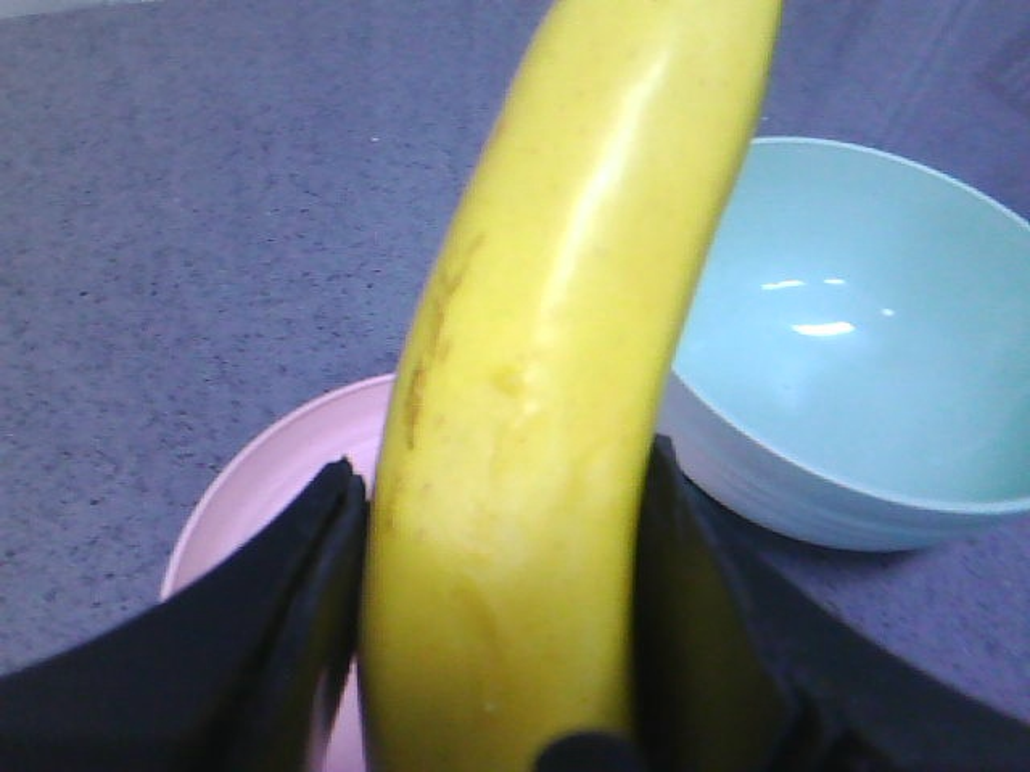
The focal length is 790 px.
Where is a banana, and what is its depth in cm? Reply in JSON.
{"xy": [494, 634], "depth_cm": 9.7}
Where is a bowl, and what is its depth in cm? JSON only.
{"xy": [848, 394], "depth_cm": 38.5}
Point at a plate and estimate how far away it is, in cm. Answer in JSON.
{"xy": [338, 425], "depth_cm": 32.7}
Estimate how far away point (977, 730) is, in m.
0.07
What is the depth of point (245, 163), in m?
0.46
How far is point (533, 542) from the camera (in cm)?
9.9
